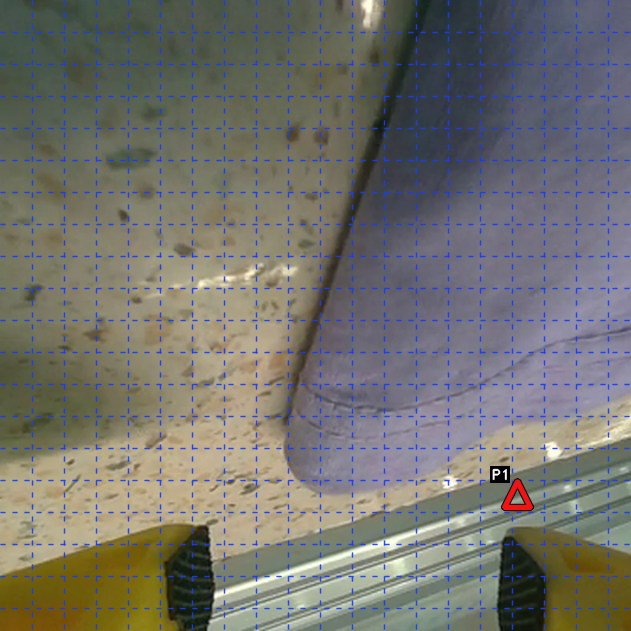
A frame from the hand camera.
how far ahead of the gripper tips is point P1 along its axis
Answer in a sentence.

To be level with point P1, the gripper must still advance 8.4 centimetres.

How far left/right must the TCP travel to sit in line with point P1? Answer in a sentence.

Compared with the fingertips, point P1 sits off to the side by 4.8 centimetres to the right.

